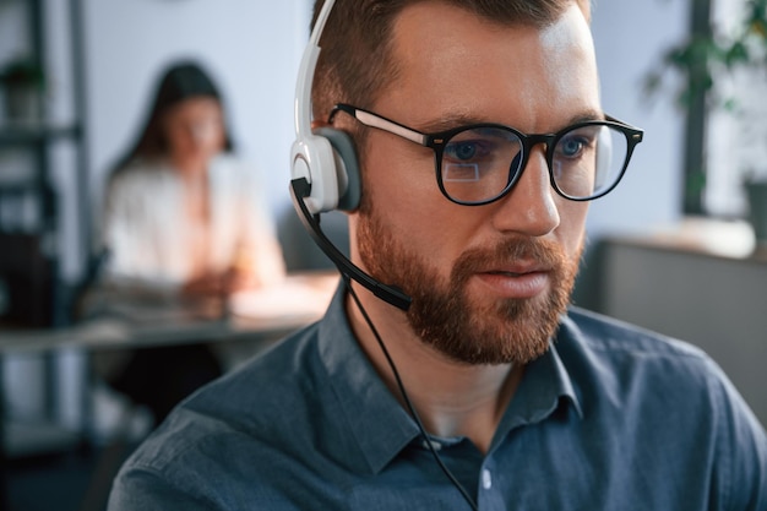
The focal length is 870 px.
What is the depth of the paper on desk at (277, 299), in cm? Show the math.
Endpoints: (229, 298), (333, 294)
Physical span: about 30.6 cm
Span in pixels = sqrt((333 - 229)^2 + (298 - 294)^2) = 104 px
Depth = focal length * physical span / span in pixels = 870 * 30.6 / 104 = 256.0 cm
